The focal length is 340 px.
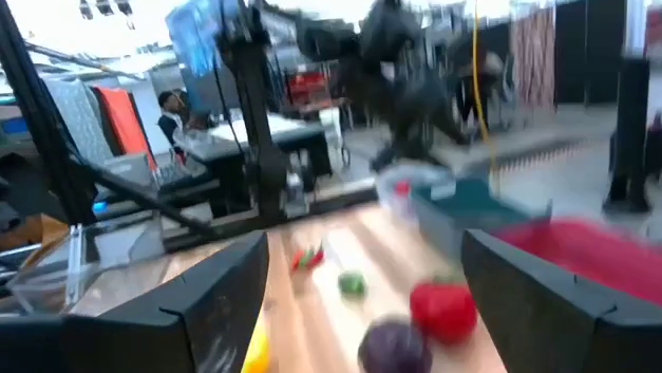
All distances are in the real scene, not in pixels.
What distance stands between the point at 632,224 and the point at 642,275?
2.201 meters

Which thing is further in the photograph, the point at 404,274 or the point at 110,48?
the point at 110,48

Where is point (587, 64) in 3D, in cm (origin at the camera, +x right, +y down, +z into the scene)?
(314.0, -148.6, 412.6)

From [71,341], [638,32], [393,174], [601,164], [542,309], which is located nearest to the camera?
[71,341]

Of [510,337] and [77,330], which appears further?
[510,337]

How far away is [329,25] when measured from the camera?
18.90 inches

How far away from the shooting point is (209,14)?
24.07 inches

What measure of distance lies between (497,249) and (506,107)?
17.333 ft

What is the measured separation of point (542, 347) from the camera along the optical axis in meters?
0.071

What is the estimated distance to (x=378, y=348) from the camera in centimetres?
29.8

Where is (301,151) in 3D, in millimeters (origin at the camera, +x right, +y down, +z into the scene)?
(-111, -132, 1312)

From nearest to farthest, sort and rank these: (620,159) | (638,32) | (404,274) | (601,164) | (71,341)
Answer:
(71,341)
(404,274)
(620,159)
(638,32)
(601,164)

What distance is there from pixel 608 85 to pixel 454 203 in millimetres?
4837

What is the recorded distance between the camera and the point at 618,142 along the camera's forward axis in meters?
2.107

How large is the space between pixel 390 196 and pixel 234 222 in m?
0.353

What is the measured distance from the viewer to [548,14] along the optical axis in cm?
414.9

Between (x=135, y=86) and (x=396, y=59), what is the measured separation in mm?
3860

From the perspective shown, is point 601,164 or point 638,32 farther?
point 601,164

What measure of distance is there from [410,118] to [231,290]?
41.9 cm

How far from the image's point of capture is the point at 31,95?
0.596 metres

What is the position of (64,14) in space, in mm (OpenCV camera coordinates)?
(-2510, -1624, 3242)

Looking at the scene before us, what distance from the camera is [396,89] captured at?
0.459m

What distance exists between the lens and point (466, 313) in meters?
0.326
